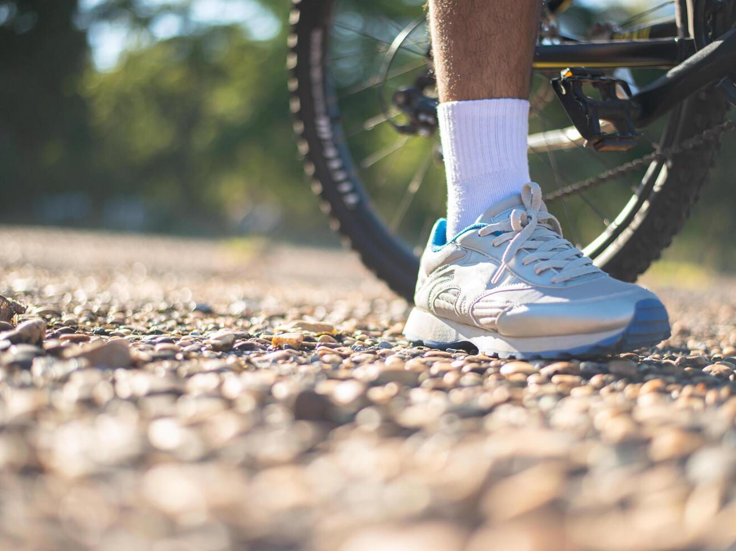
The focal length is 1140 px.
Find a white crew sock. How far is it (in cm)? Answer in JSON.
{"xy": [482, 155], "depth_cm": 128.7}
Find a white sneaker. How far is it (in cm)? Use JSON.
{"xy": [526, 292], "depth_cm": 118.7}
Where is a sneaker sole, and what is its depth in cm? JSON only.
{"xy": [546, 345], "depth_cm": 117.6}
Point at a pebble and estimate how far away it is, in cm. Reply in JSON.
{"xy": [103, 354], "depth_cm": 107.5}
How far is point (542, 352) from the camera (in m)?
1.177
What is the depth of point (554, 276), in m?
1.184
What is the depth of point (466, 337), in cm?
125.2
